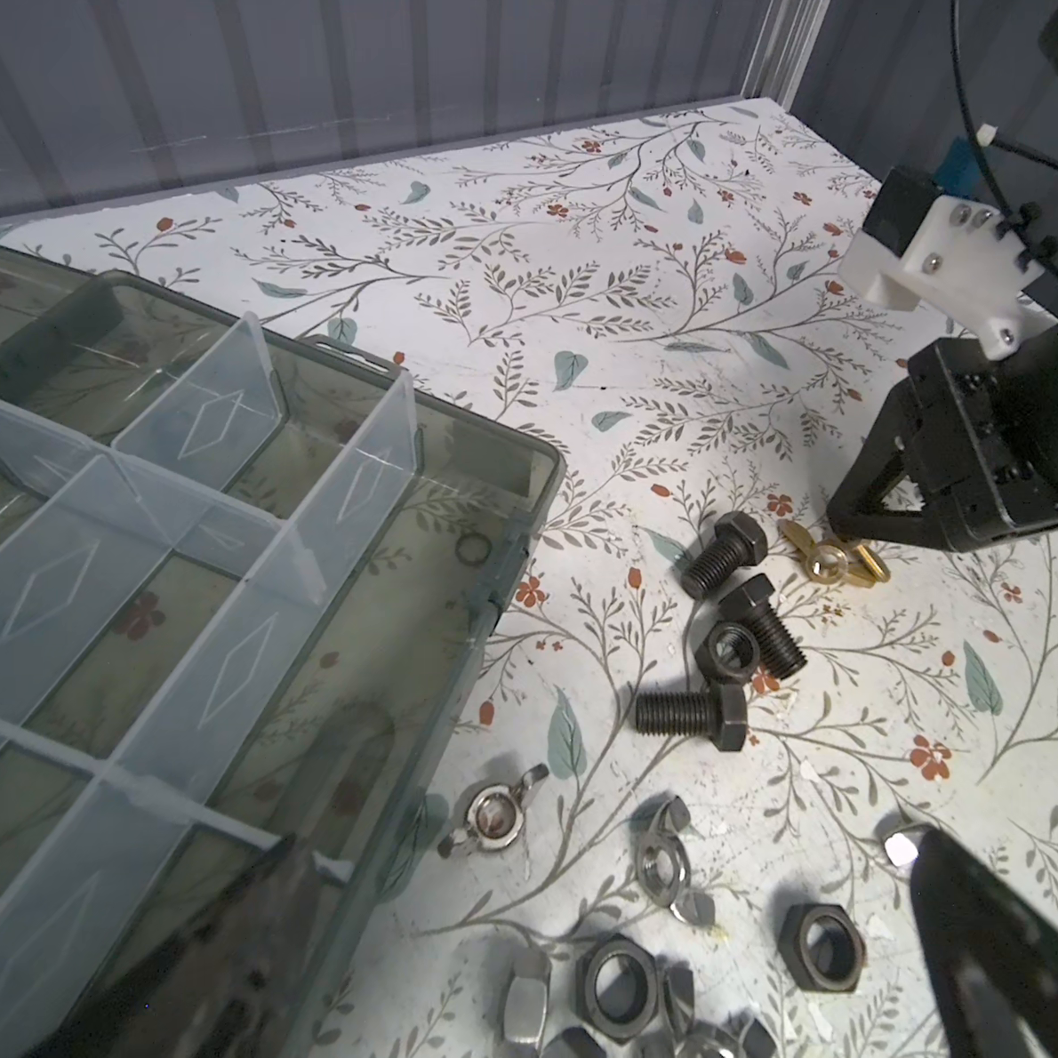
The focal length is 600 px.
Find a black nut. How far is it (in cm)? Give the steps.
Pixel: (829, 963)
Opposite edges: (779, 948), (864, 948)
Apparent size = 864 − 779 = 85 px
Real size ≈ 2.7 cm
Distance = focal length × real size / apparent size = 600 × 2.7 / 85 = 19.1 cm
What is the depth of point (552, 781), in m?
0.215
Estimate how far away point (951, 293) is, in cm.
22.6
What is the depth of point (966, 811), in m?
0.241
